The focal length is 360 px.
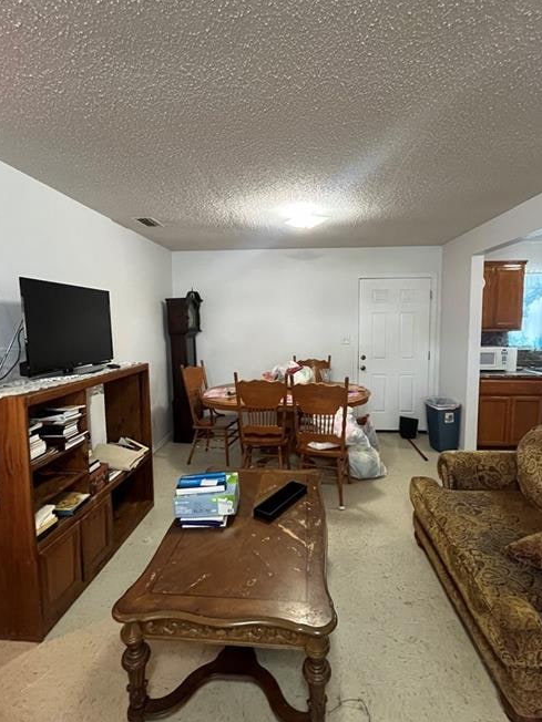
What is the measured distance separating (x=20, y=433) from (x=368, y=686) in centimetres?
184

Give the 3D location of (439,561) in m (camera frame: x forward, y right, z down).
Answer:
(1.95, 0.92, 1.09)

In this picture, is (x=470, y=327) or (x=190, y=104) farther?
(x=470, y=327)

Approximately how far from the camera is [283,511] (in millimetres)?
1805

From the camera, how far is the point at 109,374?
2.29m

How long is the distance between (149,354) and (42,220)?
1854mm

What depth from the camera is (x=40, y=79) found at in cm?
127

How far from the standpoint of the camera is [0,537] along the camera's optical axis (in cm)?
170

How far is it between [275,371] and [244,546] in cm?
236

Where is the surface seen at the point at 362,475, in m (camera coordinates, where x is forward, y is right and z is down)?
(3.27, 0.84, 1.04)

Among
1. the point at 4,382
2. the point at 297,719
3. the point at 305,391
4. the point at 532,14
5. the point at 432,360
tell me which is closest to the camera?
the point at 532,14

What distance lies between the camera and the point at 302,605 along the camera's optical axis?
1234mm

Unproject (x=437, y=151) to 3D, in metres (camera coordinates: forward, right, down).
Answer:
(1.84, 0.88, -1.12)

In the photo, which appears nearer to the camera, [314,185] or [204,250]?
[314,185]

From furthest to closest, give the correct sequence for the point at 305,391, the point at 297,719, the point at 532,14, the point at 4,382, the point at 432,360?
the point at 432,360
the point at 305,391
the point at 4,382
the point at 297,719
the point at 532,14

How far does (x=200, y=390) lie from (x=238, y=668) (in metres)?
2.70

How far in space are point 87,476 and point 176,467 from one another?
164 cm

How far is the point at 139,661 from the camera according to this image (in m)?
1.30

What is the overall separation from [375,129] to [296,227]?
1.62 meters

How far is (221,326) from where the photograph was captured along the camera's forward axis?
4.67m

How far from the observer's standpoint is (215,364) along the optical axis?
187 inches

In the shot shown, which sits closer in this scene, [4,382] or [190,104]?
[190,104]

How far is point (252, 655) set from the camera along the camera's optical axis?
1582 millimetres
